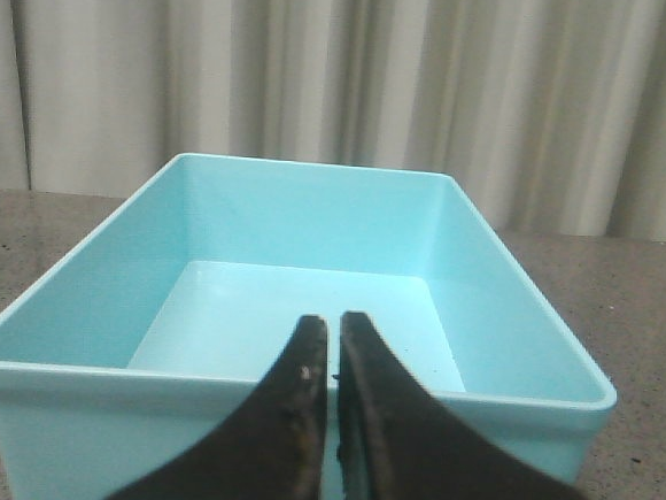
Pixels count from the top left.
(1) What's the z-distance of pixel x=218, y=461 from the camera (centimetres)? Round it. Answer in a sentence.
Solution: In this image, the depth of pixel x=218, y=461 is roughly 6 cm.
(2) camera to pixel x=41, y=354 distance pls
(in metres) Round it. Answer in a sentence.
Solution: Pixel x=41, y=354 lies at roughly 0.26 m from the camera.
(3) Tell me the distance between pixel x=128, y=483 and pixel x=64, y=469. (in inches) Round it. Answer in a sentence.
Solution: Measured in 3D, the distance from pixel x=128, y=483 to pixel x=64, y=469 is 1 in.
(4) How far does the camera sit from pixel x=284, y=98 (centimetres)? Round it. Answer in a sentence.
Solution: Pixel x=284, y=98 is at a depth of 67 cm.
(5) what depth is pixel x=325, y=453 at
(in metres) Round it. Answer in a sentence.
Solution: In camera coordinates, pixel x=325, y=453 has a depth of 0.22 m.
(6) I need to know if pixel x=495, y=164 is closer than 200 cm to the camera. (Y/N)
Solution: Y
